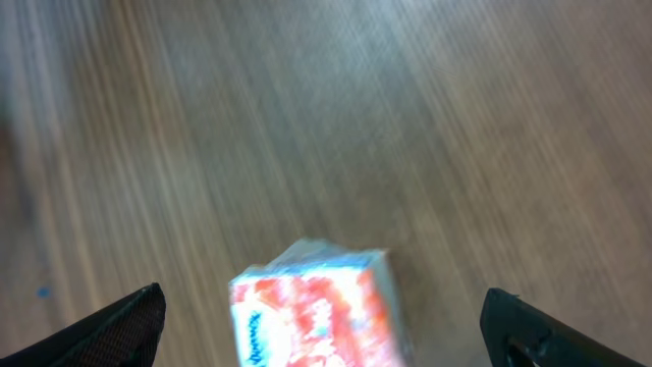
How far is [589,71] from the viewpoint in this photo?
137mm

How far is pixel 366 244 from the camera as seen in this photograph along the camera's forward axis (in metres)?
0.159

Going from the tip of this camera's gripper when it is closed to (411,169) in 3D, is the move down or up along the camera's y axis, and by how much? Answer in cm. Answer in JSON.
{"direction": "up", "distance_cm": 4.1}

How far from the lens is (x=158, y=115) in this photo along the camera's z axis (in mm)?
196

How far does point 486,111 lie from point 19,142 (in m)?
0.295

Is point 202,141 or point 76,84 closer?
point 202,141

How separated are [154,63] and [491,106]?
18.8 centimetres

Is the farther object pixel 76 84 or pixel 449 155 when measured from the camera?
pixel 76 84

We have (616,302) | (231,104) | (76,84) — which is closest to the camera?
(616,302)

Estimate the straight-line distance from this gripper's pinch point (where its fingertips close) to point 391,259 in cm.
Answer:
6.9

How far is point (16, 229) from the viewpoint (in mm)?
226

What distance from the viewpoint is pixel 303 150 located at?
170 millimetres

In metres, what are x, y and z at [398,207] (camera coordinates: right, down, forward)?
(0.036, 0.012, 0.156)

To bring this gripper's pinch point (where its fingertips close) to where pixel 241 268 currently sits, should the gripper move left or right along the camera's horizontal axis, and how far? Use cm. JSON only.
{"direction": "left", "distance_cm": 4.3}

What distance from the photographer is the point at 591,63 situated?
13.6 centimetres

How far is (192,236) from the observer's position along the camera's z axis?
18.6cm

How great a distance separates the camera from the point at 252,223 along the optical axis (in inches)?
6.94

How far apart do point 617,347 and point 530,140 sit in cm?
8.9

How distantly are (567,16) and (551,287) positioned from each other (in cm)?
11.5

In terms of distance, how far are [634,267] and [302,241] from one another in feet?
0.458

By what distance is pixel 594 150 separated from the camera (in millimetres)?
135

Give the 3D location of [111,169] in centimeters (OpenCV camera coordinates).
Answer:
(-13.2, -0.8, 20.5)

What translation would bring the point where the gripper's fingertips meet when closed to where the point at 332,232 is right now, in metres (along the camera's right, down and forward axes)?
(0.005, -0.010, 0.069)

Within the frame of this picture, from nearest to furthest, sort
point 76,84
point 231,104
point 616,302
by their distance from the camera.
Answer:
1. point 616,302
2. point 231,104
3. point 76,84

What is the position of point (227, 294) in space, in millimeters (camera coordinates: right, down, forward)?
(-52, 61, 179)

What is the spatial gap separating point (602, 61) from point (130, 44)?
24.7 cm

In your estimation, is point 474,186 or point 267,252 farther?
point 267,252
